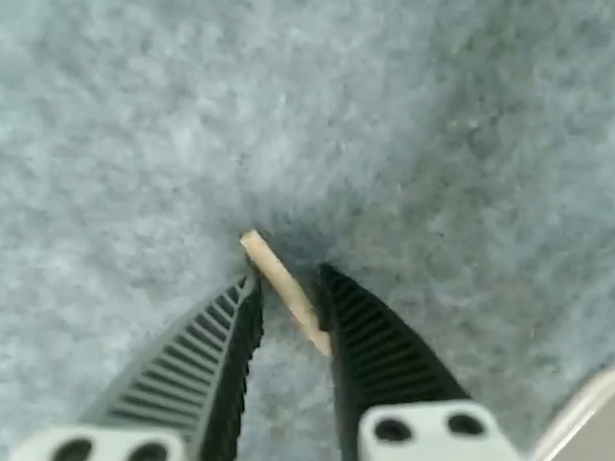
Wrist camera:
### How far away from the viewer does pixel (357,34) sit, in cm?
11 centimetres

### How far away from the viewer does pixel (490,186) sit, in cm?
13 centimetres

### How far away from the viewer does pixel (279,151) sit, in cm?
12 centimetres

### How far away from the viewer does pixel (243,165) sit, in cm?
12 centimetres

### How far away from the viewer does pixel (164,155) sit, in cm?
12 centimetres

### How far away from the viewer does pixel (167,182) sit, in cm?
12 centimetres

